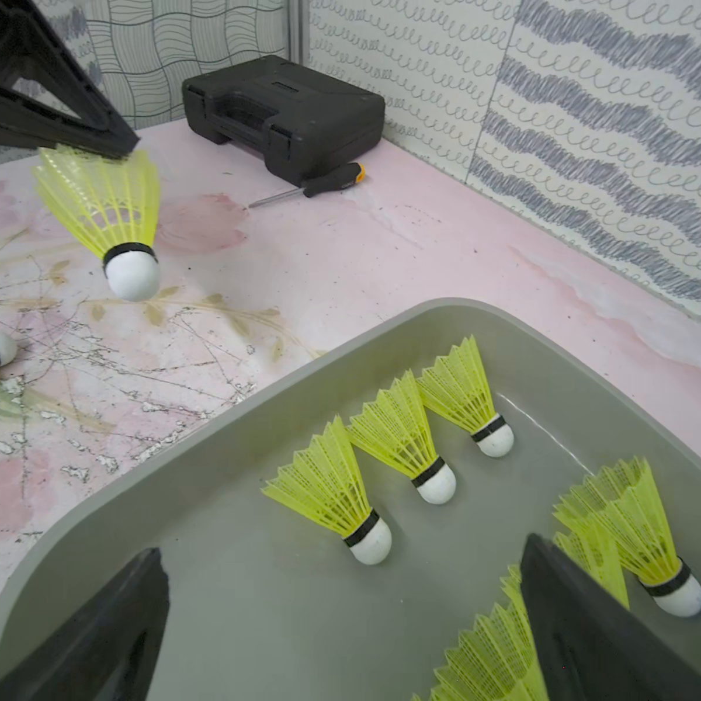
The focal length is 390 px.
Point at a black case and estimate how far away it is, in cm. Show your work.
Pixel: (309, 120)
Edge pixels: (184, 82), (366, 151)
Apparent span = √((366 − 184)² + (151 − 82)²) = 195 px
Real span ≈ 26.4 cm
Depth = focal length × real span ÷ apparent span = 390 × 26.4 ÷ 195 = 52.8 cm
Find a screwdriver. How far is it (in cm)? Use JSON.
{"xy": [349, 173], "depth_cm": 50.3}
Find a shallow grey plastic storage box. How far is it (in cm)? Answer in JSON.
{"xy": [290, 621], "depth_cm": 22.0}
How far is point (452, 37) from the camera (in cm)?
51.1
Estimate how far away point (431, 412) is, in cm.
31.2
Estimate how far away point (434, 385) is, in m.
0.279
